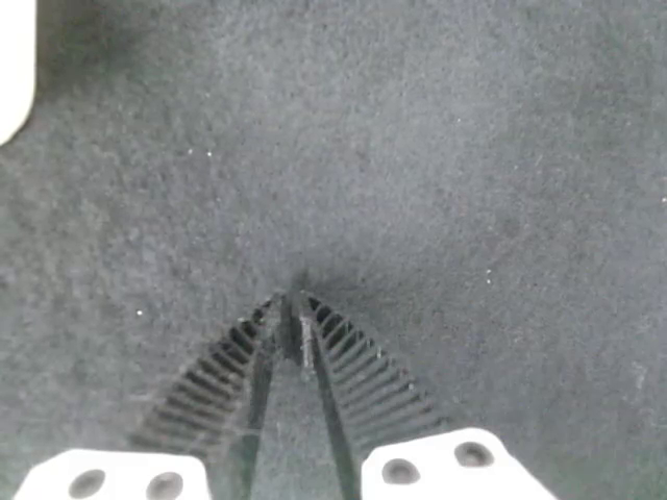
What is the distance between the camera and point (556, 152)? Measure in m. approximately 0.128 m
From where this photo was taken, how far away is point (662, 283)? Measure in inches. approximately 5.3 in
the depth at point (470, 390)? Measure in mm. approximately 132 mm
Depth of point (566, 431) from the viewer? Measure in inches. approximately 5.4 in
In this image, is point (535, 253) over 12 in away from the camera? no
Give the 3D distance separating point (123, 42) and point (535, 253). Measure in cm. approximately 11.9 cm
